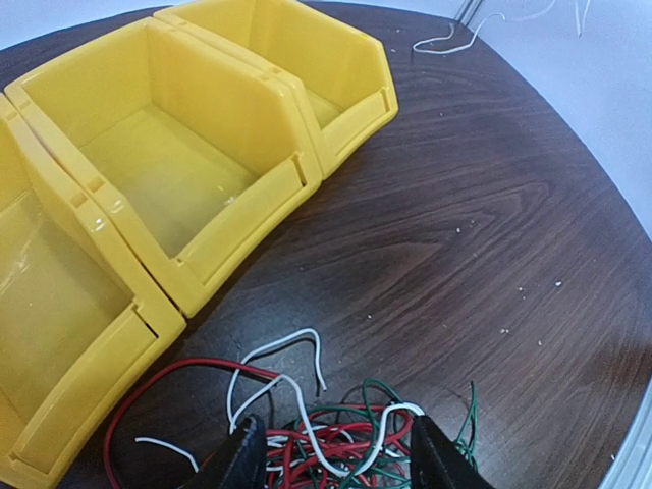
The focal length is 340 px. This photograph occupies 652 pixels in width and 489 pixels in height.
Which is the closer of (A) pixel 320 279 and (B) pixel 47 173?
(B) pixel 47 173

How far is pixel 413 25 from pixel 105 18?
1.566ft

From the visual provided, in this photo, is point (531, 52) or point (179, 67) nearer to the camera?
point (179, 67)

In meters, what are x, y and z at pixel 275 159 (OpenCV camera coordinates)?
(-0.038, -0.061, 0.212)

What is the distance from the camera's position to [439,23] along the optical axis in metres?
0.547

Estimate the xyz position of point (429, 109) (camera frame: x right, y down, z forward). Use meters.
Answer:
(0.107, -0.164, 0.353)

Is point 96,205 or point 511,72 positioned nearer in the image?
point 96,205

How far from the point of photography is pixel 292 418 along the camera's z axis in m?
0.171

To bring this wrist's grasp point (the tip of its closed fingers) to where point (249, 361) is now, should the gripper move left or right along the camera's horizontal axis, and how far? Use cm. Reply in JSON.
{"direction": "left", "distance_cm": 4.8}

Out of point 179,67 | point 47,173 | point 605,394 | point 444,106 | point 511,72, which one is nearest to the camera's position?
point 47,173

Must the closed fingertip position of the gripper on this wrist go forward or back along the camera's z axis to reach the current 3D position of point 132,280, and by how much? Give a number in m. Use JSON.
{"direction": "forward", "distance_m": 0.033}

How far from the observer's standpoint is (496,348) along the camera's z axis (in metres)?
0.229

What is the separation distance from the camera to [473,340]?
227 mm

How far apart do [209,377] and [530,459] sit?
22.8cm

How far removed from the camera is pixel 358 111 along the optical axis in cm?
24.2

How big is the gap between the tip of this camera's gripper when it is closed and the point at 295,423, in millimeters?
86

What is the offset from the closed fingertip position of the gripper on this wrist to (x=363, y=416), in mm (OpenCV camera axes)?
(15, 39, 88)

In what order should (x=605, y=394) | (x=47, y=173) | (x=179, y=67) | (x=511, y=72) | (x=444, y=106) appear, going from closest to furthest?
1. (x=47, y=173)
2. (x=179, y=67)
3. (x=605, y=394)
4. (x=444, y=106)
5. (x=511, y=72)

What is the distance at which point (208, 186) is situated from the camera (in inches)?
8.73

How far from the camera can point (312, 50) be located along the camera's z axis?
10.62 inches

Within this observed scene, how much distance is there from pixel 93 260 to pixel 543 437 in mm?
336

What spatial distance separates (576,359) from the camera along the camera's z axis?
24.8 centimetres

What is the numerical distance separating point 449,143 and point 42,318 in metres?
0.377

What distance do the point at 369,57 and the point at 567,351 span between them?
1.006 ft

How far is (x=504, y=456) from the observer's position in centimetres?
19.0

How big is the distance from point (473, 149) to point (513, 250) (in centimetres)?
12.5

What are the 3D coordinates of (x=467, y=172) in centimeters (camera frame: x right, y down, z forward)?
(13.1, -8.1, 31.7)
